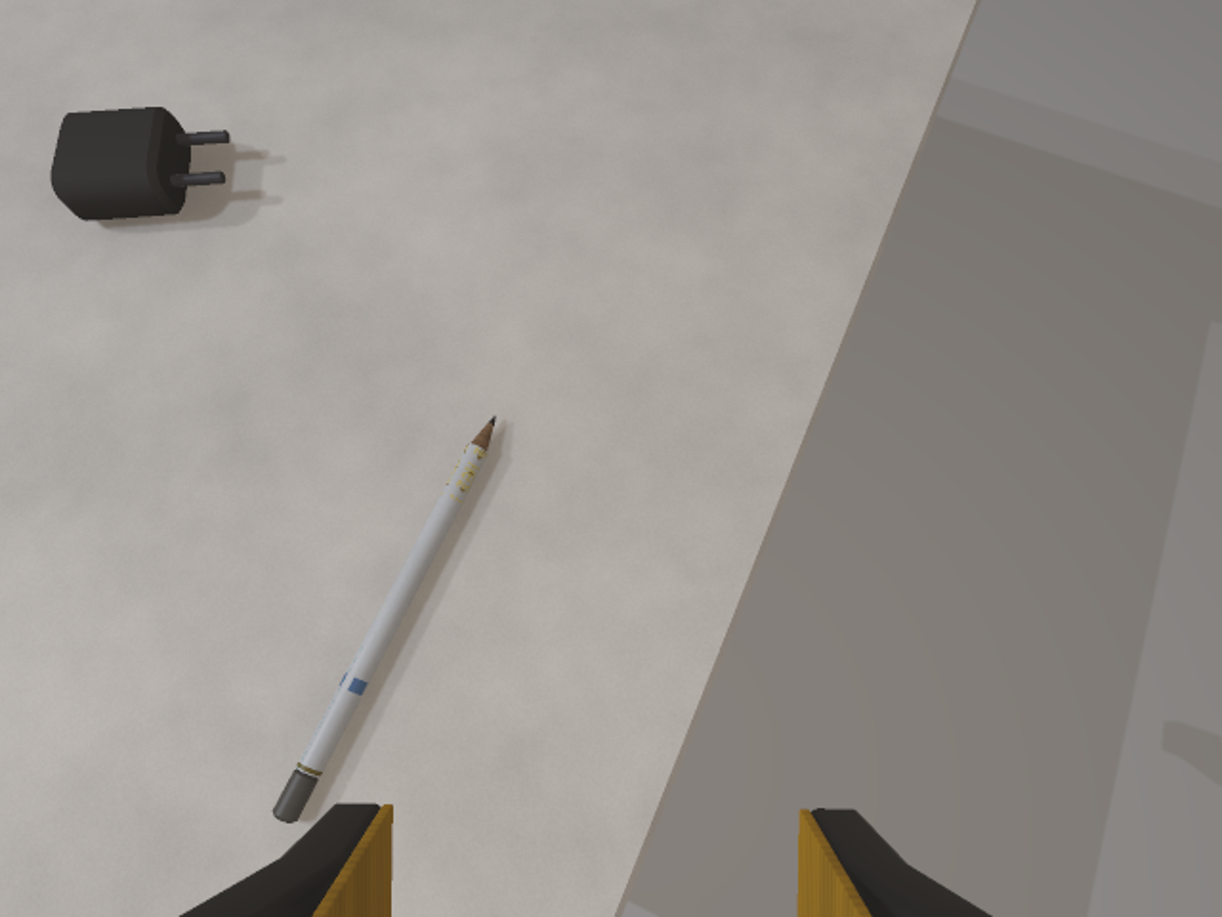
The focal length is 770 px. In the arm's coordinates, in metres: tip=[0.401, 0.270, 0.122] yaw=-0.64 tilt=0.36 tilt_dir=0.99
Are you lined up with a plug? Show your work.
Plug: at (126, 163)
Going straight down, the gripper lands at: (604, 815)
Offset right in the image ≈ -0.169 m
Offset up in the image ≈ 0.207 m
Image right, in the arm's axes = (cos(yaw), sin(yaw)) = (cos(-0.64), sin(-0.64)) = (0.802, -0.597)
Image up, in the arm's axes = (-sin(yaw), cos(yaw)) = (0.597, 0.802)
Move = offset right × image right + offset up × image up = -0.169 × (0.802, -0.597) + 0.207 × (0.597, 0.802) = (-0.012, 0.267) m
New position = tip + move = (0.401, 0.270) + (-0.012, 0.267) = (0.389, 0.537) m
Length of the move = √((-0.012)² + 0.267²) = 0.267 m
Lined up (within 0.02 m)? 0.267 ≥ 0.02, so no
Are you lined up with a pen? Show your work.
Pen: at (380, 631)
Going straight down, the gripper lands at: (604, 815)
Offset right in the image ≈ -0.066 m
Offset up in the image ≈ 0.049 m
Image right, in the arm's axes = (cos(yaw), sin(yaw)) = (cos(-0.64), sin(-0.64)) = (0.802, -0.597)
Image up, in the arm's axes = (-sin(yaw), cos(yaw)) = (0.597, 0.802)
Move = offset right × image right + offset up × image up = -0.066 × (0.802, -0.597) + 0.049 × (0.597, 0.802) = (-0.024, 0.079) m
New position = tip + move = (0.401, 0.270) + (-0.024, 0.079) = (0.377, 0.349) m
Length of the move = √((-0.024)² + 0.079²) = 0.083 m
Lined up (within 0.02 m)? 0.083 ≥ 0.02, so no
